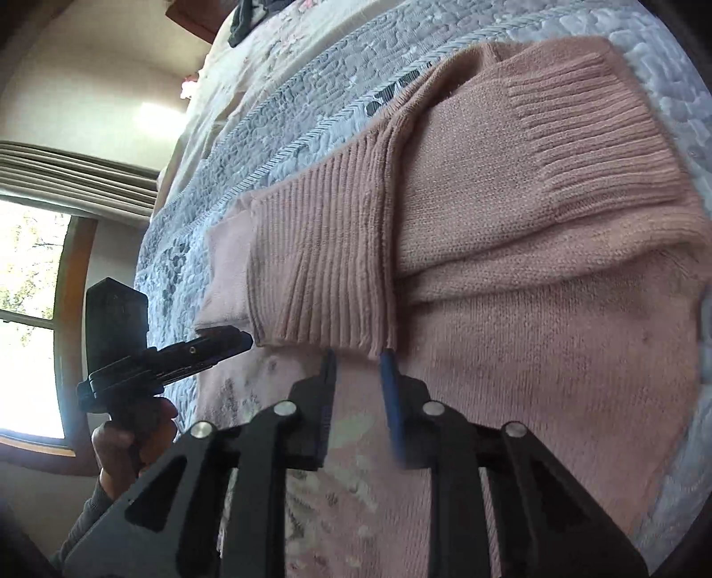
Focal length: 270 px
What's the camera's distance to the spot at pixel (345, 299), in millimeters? 158 millimeters
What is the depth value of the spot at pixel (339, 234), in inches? 6.6 inches
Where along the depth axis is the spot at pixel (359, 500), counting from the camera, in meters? 0.137 meters
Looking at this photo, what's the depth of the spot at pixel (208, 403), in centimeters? 28.1 centimeters
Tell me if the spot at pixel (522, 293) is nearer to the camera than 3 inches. no
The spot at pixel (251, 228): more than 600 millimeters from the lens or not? no
